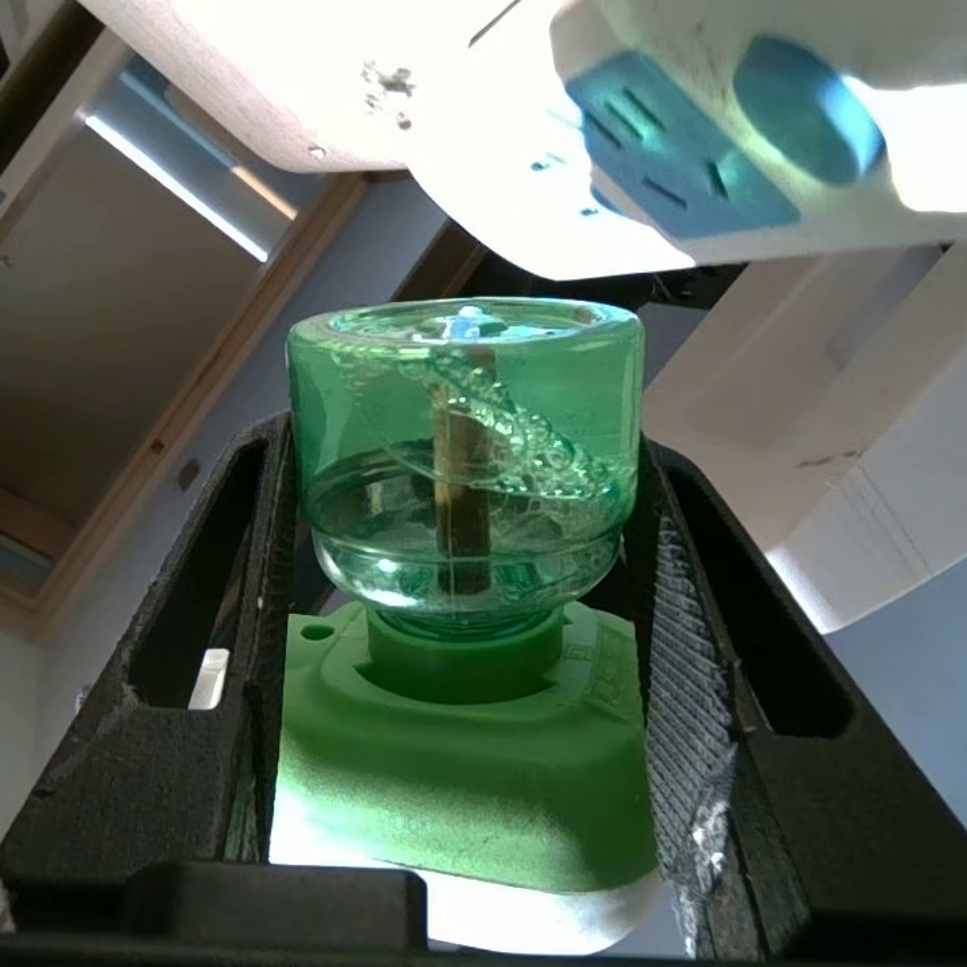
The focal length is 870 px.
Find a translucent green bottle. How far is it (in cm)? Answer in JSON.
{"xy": [465, 394], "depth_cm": 10.5}
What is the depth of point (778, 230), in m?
0.12
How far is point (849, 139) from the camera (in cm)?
9.5
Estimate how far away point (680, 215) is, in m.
0.14
